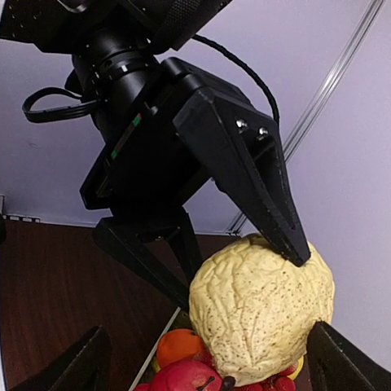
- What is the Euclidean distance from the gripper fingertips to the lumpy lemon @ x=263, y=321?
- approx. 2.2 cm
